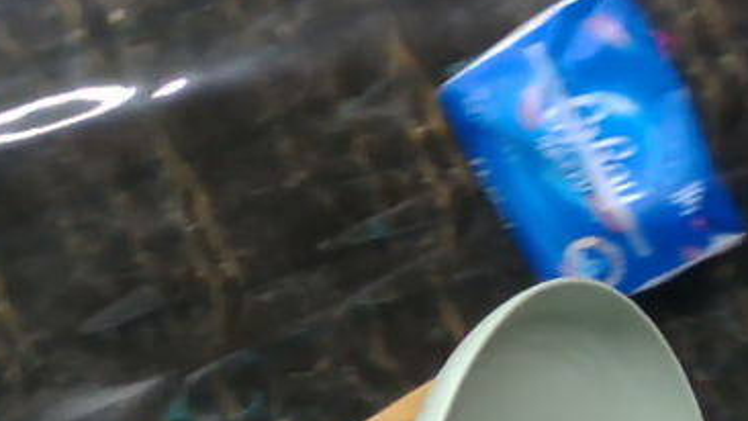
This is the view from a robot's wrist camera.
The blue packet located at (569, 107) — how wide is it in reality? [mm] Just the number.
105
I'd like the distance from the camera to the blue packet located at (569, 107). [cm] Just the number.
44
